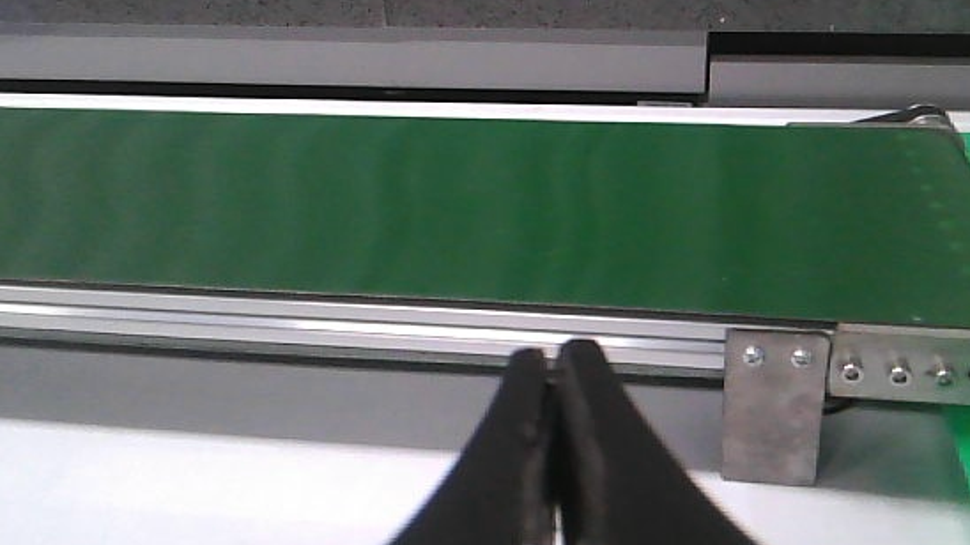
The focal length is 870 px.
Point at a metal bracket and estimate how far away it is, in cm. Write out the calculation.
Position in the image: (776, 404)
Opposite edges: (722, 404), (823, 410)
Apparent span = √((823 - 722)² + (410 - 404)²) = 101 px
Actual span ≈ 3.3 cm
Distance = focal length × actual span / apparent span = 870 × 3.3 / 101 = 28.4 cm
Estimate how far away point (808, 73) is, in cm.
59.2
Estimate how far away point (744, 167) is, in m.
0.380
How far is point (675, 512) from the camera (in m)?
0.074
